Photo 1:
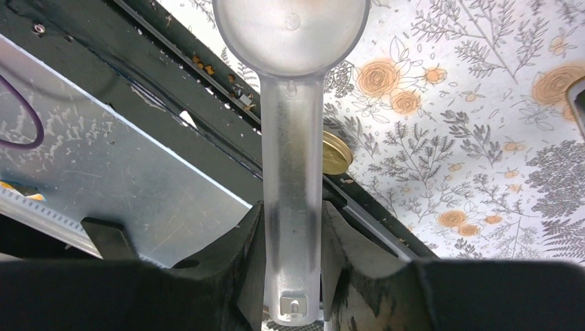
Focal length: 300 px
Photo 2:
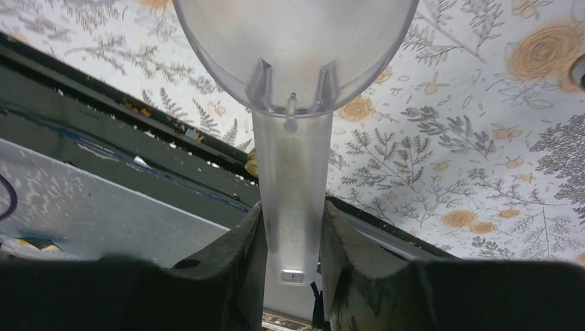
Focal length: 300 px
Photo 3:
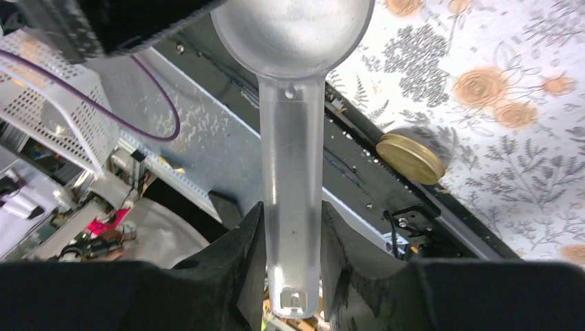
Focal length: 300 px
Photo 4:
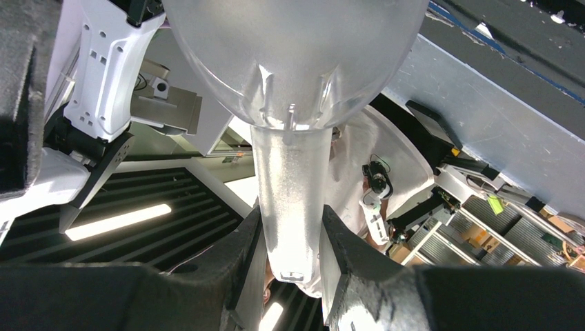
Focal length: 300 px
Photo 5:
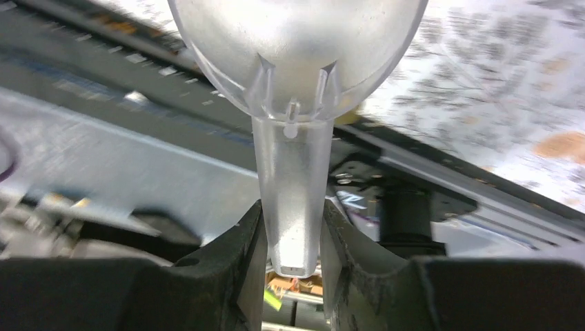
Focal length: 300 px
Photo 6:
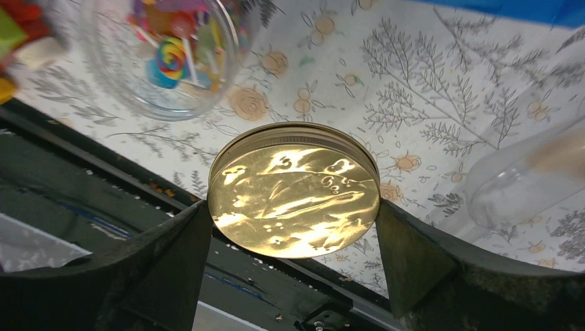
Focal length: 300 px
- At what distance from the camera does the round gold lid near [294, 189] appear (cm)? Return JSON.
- {"result_cm": 13.1}
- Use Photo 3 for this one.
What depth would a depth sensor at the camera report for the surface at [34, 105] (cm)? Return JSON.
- {"result_cm": 67.3}
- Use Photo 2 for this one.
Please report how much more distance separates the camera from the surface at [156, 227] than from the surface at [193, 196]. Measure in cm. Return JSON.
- {"result_cm": 7.6}
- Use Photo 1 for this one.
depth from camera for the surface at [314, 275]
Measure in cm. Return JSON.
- {"result_cm": 13.1}
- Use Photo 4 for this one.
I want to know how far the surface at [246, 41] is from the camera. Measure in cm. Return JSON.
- {"result_cm": 7.1}
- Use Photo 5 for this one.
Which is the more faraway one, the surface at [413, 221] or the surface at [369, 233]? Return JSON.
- {"result": "surface at [369, 233]"}
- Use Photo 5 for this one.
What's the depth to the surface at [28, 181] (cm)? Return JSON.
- {"result_cm": 51.1}
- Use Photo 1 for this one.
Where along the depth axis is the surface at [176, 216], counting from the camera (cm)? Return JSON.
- {"result_cm": 52.5}
